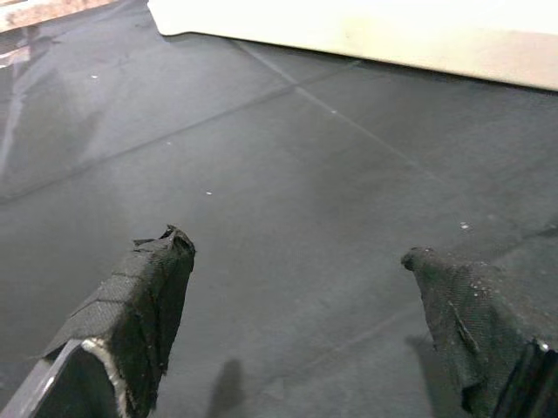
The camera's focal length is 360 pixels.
- Say whether pixel (x=102, y=42) sits closer to the lens than pixel (x=157, y=125) does. Reply YES or NO.
- NO
- Measure the straight-line distance from pixel (x=102, y=42) to pixel (x=292, y=213). Use mm.
- approximately 437 millimetres
- distance from camera to pixel (x=292, y=213), in mm?
- approximately 203 millimetres
- Which is the more distant of pixel (x=86, y=120) and pixel (x=313, y=251)?
- pixel (x=86, y=120)
- Which is farther away in this picture, pixel (x=307, y=199) or pixel (x=110, y=40)?
- pixel (x=110, y=40)
- Kindly provide the distance between pixel (x=313, y=251) and pixel (x=157, y=125). Use mm.
- approximately 194 millimetres
